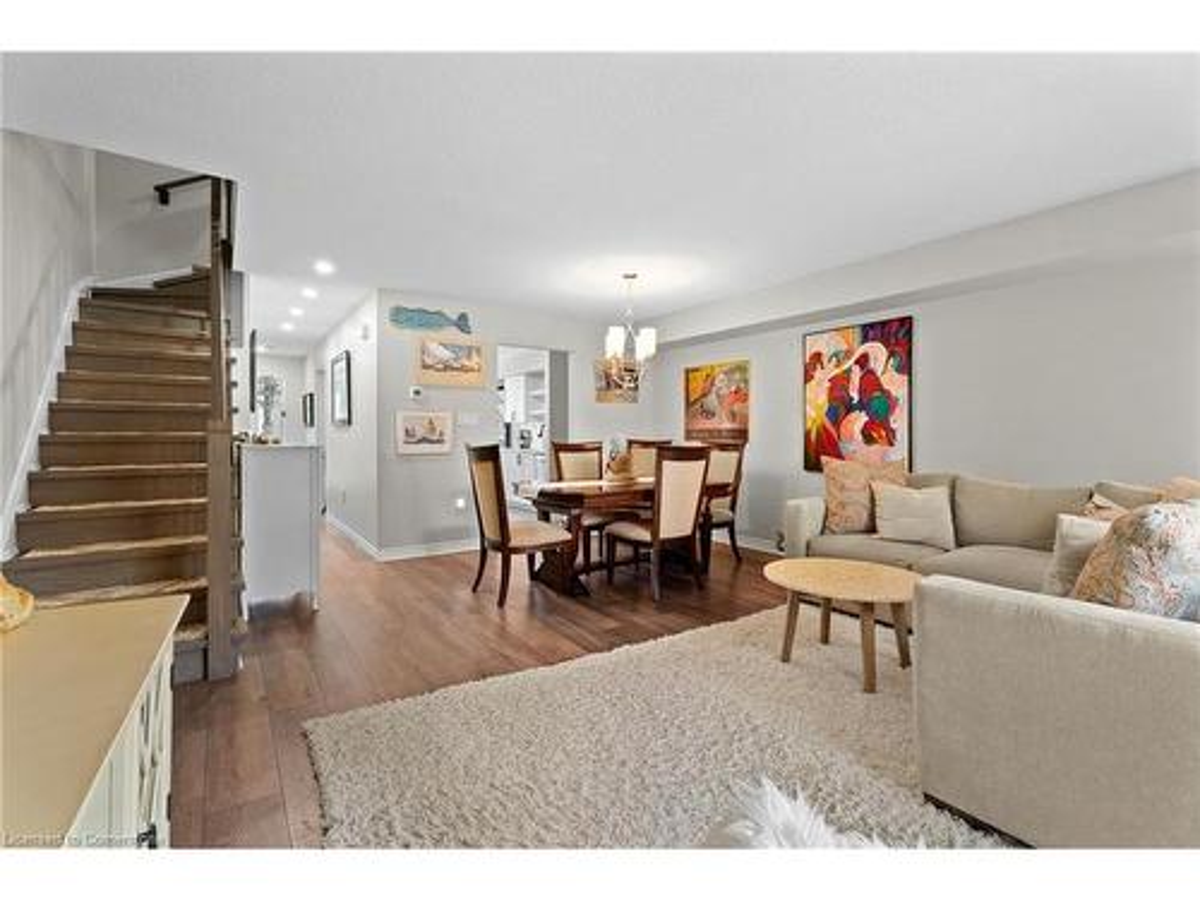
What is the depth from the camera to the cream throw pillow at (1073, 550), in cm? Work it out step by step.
Edges: (1082, 515), (1067, 596)
Actual size parallel to the image plane ≈ 26.3 cm
Size in pixels = √((1082 - 1067)² + (596 - 515)²) = 82 px
Focal length ≈ 540 px
Depth = focal length · actual size / size in pixels = 540 · 26.3 / 82 = 173.2 cm
